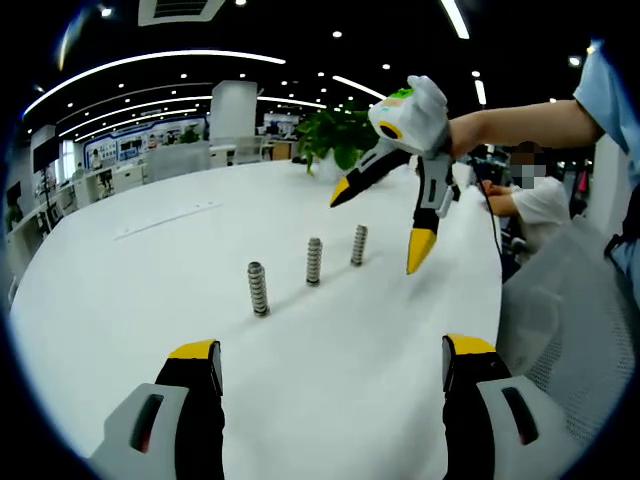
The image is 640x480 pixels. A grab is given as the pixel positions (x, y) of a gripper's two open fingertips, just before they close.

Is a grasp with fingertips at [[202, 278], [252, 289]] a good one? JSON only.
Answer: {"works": false, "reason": "finger_hits_object"}

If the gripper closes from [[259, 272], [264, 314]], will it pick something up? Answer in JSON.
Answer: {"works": true}

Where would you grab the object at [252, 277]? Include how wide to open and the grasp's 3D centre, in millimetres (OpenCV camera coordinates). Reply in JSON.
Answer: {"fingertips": [[248, 303], [267, 281]], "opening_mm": 34, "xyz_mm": [-66, 46, 189]}

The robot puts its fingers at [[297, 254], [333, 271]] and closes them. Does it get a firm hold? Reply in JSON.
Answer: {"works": true}

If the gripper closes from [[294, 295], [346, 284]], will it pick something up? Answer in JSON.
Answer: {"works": false, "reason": "misses"}

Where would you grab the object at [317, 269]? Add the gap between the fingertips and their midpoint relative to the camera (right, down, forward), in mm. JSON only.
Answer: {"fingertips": [[293, 263], [333, 262]], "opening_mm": 46, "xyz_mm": [-17, 23, 240]}

